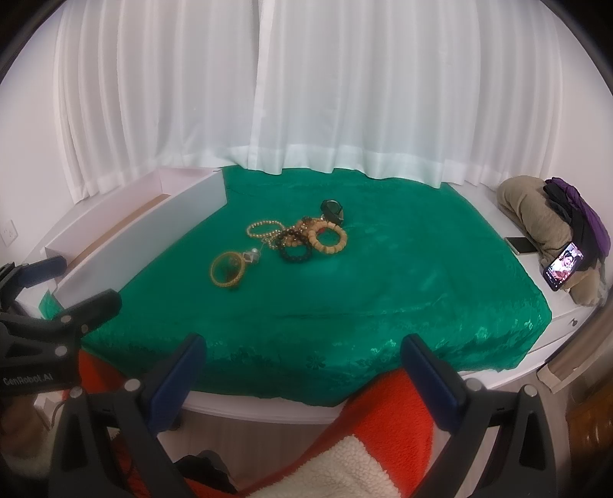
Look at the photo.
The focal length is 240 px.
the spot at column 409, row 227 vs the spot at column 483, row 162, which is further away The spot at column 483, row 162
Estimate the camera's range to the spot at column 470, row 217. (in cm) Approx. 57.2 cm
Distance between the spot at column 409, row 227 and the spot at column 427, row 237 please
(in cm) Approx. 5.0 cm
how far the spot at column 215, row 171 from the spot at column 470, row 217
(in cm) Approx. 73.7 cm
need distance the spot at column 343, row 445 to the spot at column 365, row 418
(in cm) Approx. 5.0 cm
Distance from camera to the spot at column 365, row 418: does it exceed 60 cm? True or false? False
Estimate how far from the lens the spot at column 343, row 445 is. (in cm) Approx. 24.4 cm
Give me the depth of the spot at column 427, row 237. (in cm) Approx. 48.6 cm
